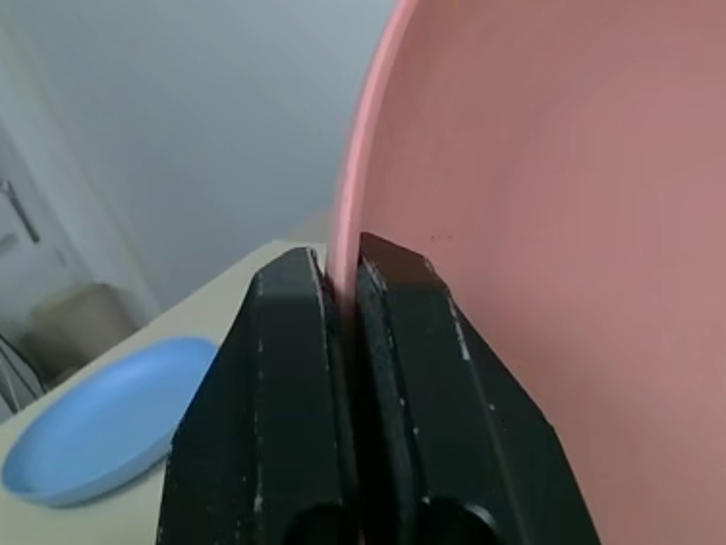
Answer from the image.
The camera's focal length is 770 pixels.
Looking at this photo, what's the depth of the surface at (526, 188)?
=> Somewhere near 135mm.
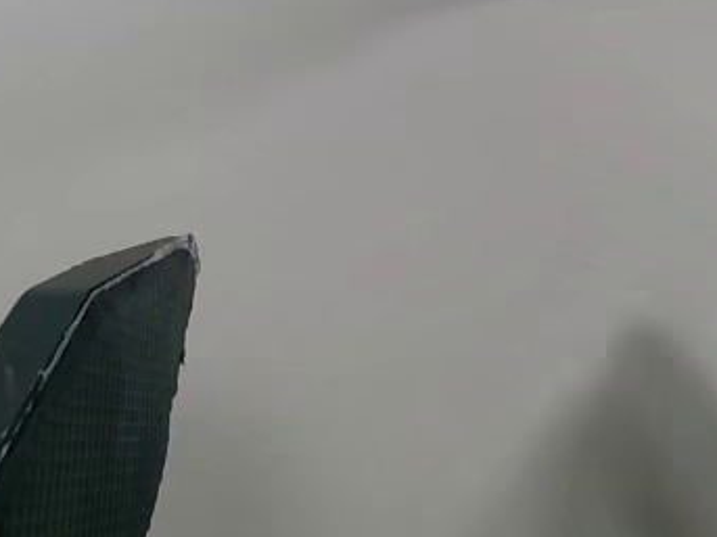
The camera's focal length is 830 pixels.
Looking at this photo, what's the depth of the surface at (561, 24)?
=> Somewhere near 177mm.
